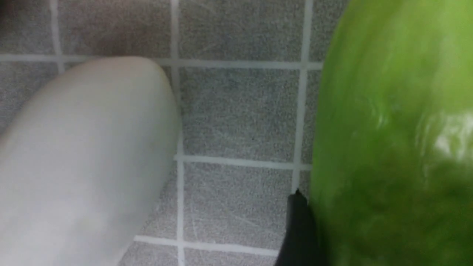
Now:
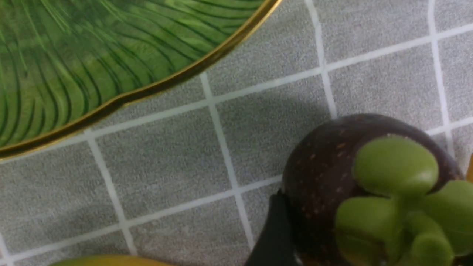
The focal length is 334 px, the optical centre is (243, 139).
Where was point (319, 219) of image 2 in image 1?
moved
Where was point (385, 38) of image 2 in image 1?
out of view
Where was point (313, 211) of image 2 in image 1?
moved
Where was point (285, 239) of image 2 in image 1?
on the gripper
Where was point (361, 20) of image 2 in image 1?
out of view
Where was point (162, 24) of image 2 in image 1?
out of view
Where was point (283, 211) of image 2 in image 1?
on the gripper
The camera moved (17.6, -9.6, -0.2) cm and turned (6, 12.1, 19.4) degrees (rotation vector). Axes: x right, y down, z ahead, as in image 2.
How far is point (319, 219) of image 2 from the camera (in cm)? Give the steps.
In image 1: it moved, so can't triangulate
Depth ≈ 9.8 cm
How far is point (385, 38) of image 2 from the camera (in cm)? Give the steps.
In image 1: out of view, so can't triangulate
Depth ≈ 14.0 cm
